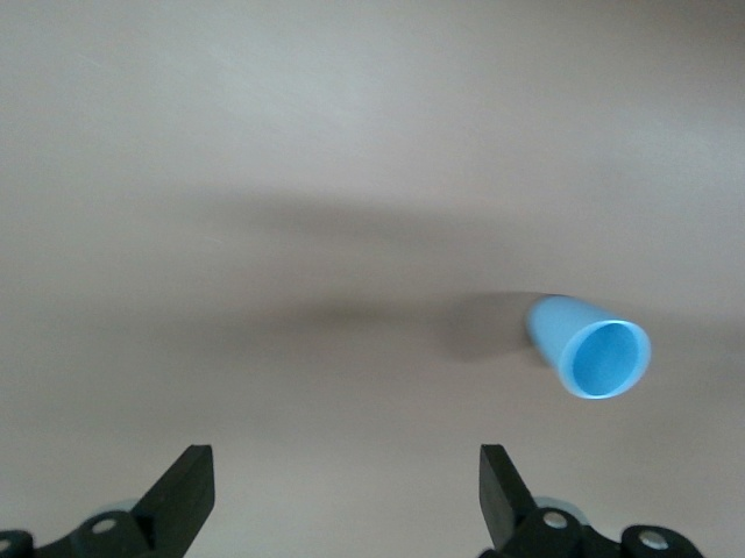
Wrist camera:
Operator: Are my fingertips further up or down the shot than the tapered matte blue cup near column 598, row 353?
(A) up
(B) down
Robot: (B) down
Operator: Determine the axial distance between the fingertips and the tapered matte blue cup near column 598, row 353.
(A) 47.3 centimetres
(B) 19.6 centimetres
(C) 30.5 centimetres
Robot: (C) 30.5 centimetres
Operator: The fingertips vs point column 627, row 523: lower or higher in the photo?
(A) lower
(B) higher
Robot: (B) higher
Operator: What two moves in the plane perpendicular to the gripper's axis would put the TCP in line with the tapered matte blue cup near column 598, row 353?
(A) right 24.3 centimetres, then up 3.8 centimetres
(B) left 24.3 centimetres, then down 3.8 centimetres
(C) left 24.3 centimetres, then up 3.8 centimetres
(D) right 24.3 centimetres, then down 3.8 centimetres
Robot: (D) right 24.3 centimetres, then down 3.8 centimetres
